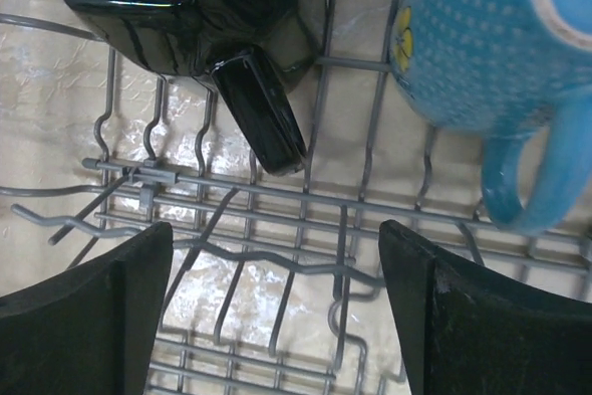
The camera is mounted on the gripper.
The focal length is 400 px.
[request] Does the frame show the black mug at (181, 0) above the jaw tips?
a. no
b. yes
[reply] b
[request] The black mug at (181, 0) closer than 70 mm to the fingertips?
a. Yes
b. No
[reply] b
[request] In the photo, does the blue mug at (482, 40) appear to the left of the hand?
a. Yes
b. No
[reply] b
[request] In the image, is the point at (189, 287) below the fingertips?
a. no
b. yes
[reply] b
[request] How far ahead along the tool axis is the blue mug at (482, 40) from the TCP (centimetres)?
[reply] 1.6 cm.
